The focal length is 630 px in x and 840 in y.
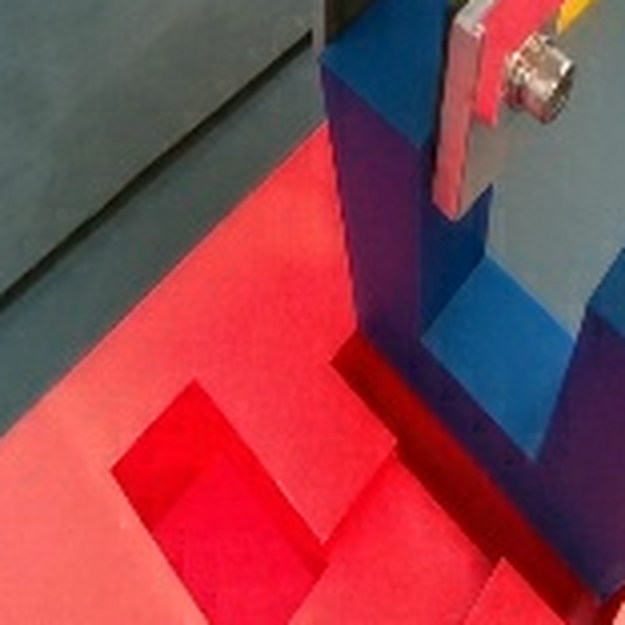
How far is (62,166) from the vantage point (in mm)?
305

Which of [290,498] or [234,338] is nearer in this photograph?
[290,498]

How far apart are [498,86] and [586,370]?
0.156 feet

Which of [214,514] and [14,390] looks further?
[14,390]

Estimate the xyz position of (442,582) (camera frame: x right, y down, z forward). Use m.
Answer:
(0.040, 0.061, 0.192)

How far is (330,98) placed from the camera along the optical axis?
0.487ft

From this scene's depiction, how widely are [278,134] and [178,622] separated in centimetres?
20.7

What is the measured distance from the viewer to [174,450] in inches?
9.02

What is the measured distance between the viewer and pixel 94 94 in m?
0.309

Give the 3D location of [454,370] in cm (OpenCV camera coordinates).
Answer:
(4.3, 1.3, 18.7)

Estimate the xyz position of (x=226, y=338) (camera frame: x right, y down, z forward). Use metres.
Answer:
(-0.029, 0.006, 0.223)

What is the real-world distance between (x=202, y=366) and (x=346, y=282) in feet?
0.182

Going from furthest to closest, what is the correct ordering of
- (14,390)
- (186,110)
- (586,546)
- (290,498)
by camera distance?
1. (186,110)
2. (14,390)
3. (290,498)
4. (586,546)

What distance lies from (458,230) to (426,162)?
3.9 cm

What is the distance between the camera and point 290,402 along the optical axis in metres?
0.211

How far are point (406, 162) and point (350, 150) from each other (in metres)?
0.023

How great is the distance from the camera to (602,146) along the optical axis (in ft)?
1.051

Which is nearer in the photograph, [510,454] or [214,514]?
[510,454]

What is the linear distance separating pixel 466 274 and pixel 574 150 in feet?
0.545

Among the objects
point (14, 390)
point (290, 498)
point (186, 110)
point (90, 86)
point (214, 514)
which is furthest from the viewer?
point (186, 110)

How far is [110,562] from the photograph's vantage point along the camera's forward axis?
0.194m

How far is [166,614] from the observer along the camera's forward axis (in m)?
0.186

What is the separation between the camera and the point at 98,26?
30.7 cm
